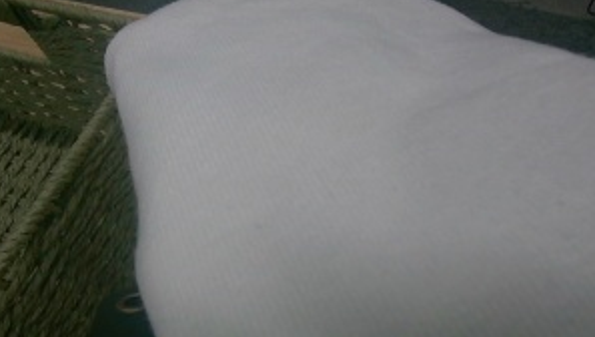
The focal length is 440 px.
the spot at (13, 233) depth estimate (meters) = 0.14
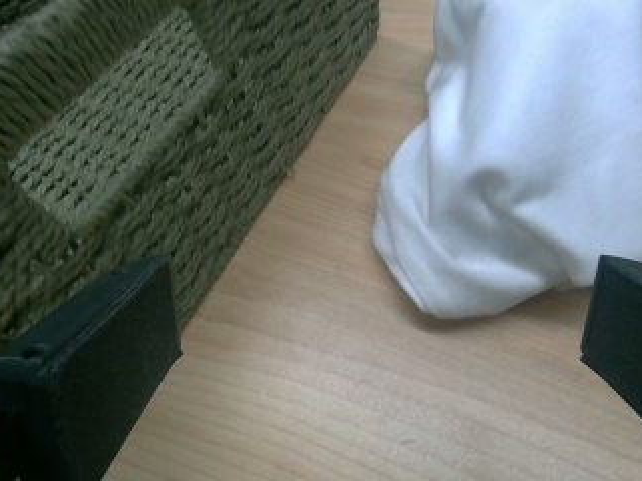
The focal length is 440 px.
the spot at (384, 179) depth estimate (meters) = 0.19
